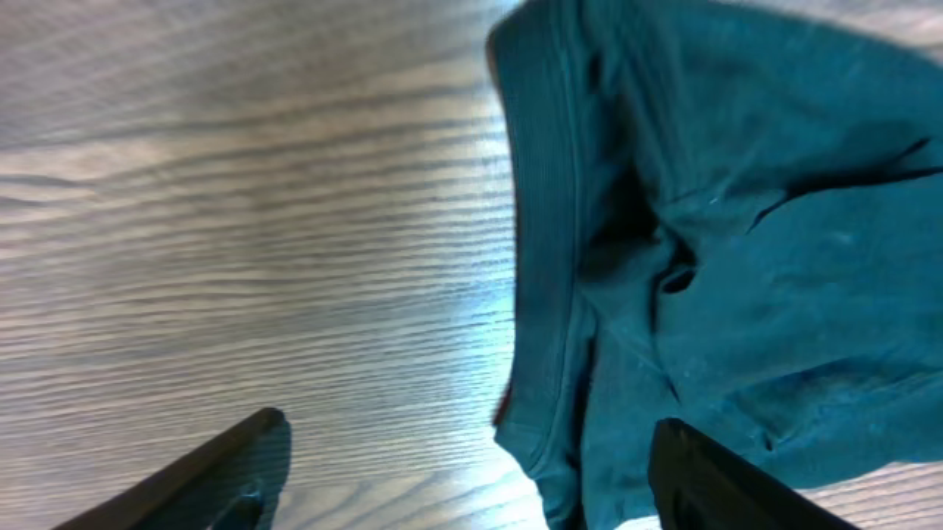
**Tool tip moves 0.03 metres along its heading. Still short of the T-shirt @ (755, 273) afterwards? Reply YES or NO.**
YES

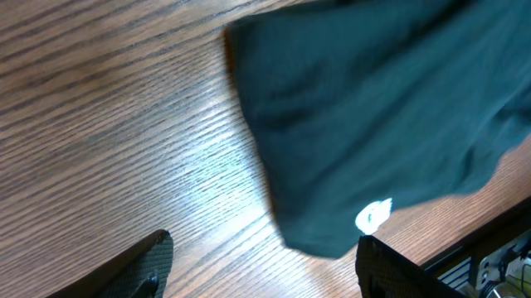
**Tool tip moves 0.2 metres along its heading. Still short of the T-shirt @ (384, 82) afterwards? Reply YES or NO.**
NO

